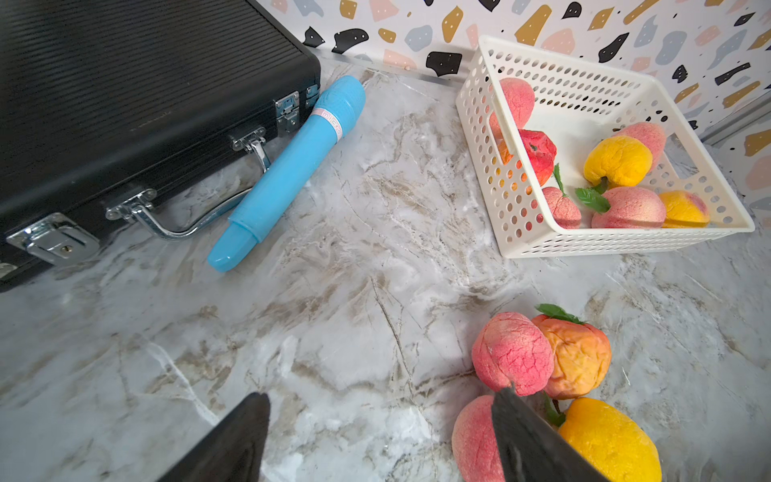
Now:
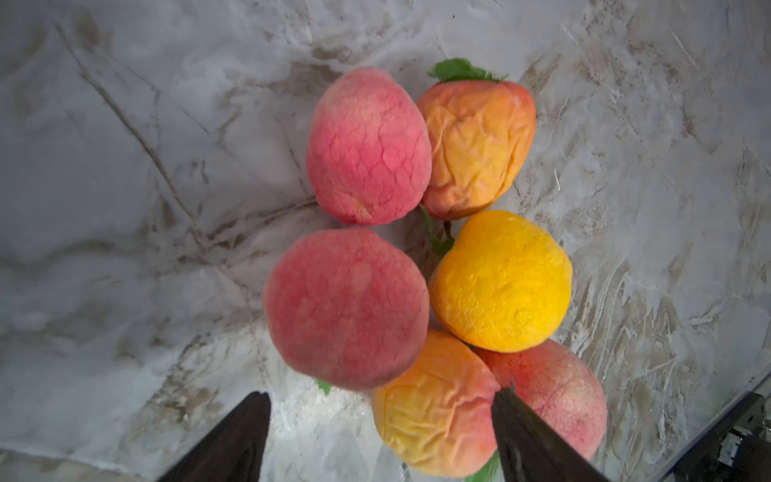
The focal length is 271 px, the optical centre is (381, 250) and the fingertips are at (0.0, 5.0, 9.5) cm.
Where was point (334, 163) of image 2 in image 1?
[508, 362]
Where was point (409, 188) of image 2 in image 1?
[544, 379]
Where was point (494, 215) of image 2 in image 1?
[593, 402]
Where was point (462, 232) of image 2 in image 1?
[571, 410]
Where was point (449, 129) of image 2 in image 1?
[559, 347]
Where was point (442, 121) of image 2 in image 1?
[555, 342]
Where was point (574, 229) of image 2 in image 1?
[650, 419]
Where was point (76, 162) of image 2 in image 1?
[367, 339]
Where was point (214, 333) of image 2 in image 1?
[412, 454]
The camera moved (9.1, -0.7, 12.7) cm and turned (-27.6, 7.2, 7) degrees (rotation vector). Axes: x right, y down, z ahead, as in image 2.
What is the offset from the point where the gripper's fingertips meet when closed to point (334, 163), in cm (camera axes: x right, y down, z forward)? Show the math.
Same point in image 1: (508, 362)
Lens distortion: small
With the camera's turn undone = (508, 362) rotated by (27.6, -7.2, -7) degrees = (466, 211)
Disparity in x = 466 - 334 = 132 px
Pixels from centre = 466 - 381 = 85 px
Depth = (focal length × move right - pixels from centre × move ahead) / disparity = (271 × 9.1 - 85 × 12.7) / 132 = (2466.1 - 1079.5) / 132 = 1386.6 / 132 = 10.5 cm
Right of the camera ≈ -1.8 cm
Down from the camera ≈ -3.2 cm
From the fingertips = (right, down, depth) - fingertips = (-1.8, -3.2, 10.5) - (0.0, 5.0, 9.5) = (-1.8, -8.2, 1.0) cm
Between the fingers? no
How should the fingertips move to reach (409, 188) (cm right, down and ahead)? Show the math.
Same point in image 1: (544, 379)
Lens distortion: small
With the camera's turn undone = (544, 379) rotated by (27.6, -7.2, -7) degrees = (495, 221)
Disparity in x = 495 - 409 = 86 px
Pixels from centre = 495 - 381 = 114 px
Depth = (focal length × move right - pixels from centre × move ahead) / disparity = (271 × 9.1 - 114 × 12.7) / 86 = (2466.1 - 1447.8) / 86 = 1018.3 / 86 = 11.8 cm
Right of the camera ≈ 1.2 cm
Down from the camera ≈ -2.5 cm
From the fingertips = (right, down, depth) - fingertips = (1.2, -2.5, 11.8) - (0.0, 5.0, 9.5) = (1.2, -7.5, 2.3) cm
Between the fingers? no
